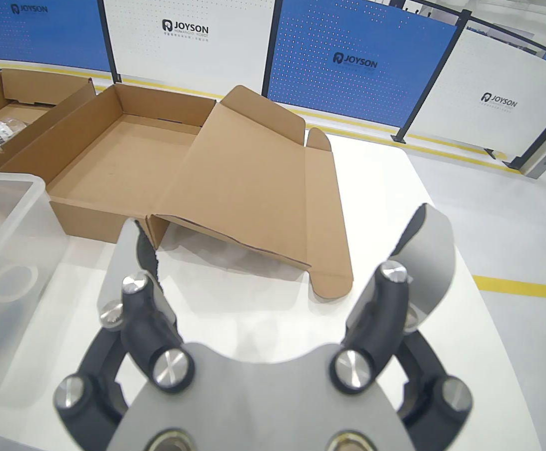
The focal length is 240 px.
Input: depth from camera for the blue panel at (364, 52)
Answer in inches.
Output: 76.7 inches
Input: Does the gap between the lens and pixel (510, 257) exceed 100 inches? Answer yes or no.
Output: no
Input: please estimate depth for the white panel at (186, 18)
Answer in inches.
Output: 71.8 inches
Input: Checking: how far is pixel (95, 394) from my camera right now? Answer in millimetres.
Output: 64 millimetres
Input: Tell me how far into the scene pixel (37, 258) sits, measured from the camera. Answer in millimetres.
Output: 233 millimetres
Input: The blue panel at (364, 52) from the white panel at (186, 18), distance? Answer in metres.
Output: 1.555 metres
